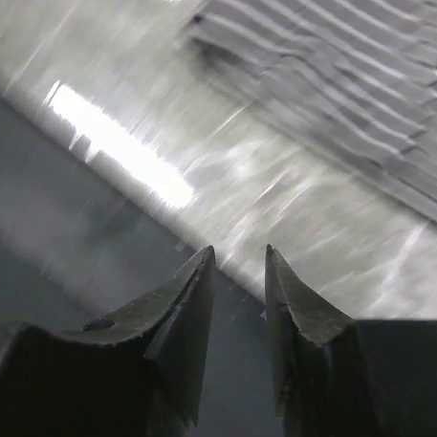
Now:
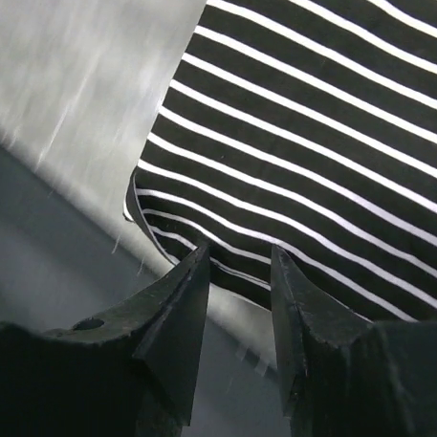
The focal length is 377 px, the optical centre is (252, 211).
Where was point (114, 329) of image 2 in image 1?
on the gripper
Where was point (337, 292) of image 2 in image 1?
moved
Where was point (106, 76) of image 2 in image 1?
[86, 19]
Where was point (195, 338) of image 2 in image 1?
on the gripper
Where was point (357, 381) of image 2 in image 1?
on the gripper
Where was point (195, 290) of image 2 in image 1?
on the gripper
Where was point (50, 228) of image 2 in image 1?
[16, 143]
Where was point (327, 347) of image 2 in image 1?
on the gripper
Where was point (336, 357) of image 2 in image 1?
on the gripper
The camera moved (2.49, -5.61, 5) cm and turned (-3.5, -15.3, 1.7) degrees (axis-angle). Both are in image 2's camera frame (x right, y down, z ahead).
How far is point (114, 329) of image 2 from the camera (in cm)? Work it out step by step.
In image 1: it moves with the camera, so can't triangulate
Depth ≈ 7.1 cm
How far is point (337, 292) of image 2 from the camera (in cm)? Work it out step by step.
In image 1: it moved, so can't triangulate
Depth ≈ 14.4 cm
